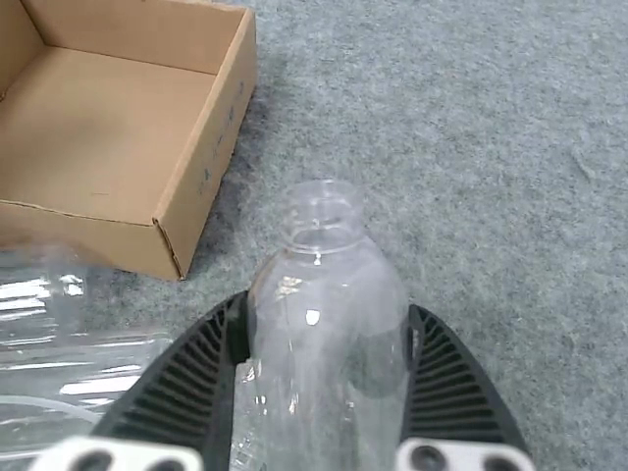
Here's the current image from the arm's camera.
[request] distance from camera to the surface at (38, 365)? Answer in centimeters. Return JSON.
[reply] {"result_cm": 20.9}
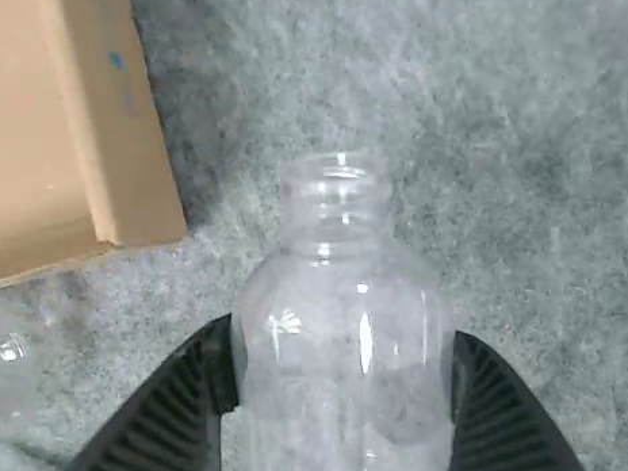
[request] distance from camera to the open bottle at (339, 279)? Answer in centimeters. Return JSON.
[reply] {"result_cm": 12.9}
